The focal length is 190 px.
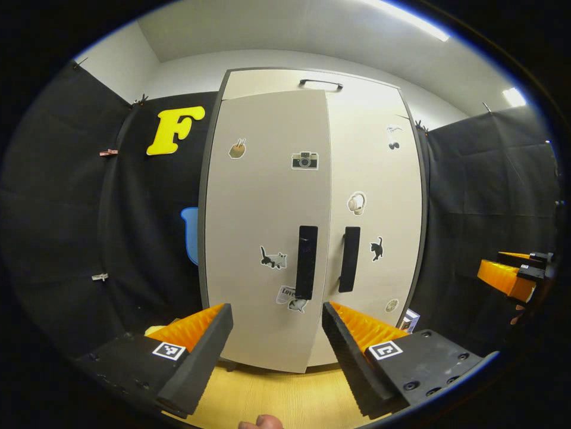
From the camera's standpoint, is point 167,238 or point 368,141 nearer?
point 368,141

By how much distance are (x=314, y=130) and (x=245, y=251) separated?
322mm

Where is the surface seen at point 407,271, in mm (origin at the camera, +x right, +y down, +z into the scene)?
(283, 147, 357)

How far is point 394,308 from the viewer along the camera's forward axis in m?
0.358

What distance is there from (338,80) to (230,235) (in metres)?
0.536

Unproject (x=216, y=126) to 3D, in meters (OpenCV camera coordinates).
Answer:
(-0.158, -0.236, 0.381)

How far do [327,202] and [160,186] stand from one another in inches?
30.64

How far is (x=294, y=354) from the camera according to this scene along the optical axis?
35.1 centimetres

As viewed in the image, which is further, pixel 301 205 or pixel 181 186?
pixel 181 186

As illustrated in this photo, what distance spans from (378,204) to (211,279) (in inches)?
15.69

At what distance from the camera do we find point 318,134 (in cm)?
36.7

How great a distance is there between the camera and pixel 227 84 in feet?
1.279

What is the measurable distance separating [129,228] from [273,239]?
0.797 metres

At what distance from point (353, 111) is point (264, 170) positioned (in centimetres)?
27.7

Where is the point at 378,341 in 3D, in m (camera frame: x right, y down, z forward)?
(0.055, 0.081, 0.076)

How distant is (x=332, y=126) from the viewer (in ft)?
1.229

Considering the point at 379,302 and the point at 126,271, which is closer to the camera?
the point at 379,302

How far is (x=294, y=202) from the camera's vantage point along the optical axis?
0.366 metres

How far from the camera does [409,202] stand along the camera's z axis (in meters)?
0.358

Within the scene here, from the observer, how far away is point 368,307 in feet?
1.170

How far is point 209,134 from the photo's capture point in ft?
1.258
